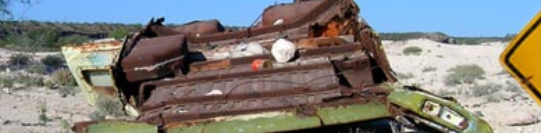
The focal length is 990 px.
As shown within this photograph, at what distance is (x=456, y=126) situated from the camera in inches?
369

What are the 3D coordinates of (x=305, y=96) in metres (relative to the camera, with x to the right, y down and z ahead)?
(0.35, 0.30, 9.87)

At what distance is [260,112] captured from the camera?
30.9 ft

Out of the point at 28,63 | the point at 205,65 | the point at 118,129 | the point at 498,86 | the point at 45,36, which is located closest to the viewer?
the point at 118,129

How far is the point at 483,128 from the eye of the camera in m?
9.37

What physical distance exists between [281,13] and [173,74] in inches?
89.8

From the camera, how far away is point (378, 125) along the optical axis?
470 inches

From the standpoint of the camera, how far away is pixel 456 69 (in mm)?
24904

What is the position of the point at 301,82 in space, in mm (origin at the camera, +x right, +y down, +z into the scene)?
(313, 163, 10155)

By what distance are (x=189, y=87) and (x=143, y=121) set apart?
1.06 meters

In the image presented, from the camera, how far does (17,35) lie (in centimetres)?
2873

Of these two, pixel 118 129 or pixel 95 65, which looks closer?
pixel 118 129

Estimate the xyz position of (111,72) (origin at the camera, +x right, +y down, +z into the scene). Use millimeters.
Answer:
(-1694, 67, 10551)

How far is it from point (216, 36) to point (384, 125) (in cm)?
231

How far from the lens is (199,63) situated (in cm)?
1113

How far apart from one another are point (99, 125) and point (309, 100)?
2.05m

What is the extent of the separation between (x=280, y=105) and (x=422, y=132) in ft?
5.84

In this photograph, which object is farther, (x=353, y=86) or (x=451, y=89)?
(x=451, y=89)

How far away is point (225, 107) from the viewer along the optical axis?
9828 millimetres

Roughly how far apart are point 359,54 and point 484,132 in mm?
2059

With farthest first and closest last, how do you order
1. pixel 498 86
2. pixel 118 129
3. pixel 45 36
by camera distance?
1. pixel 45 36
2. pixel 498 86
3. pixel 118 129

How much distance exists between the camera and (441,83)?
2209cm

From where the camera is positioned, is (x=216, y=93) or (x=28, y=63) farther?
(x=28, y=63)
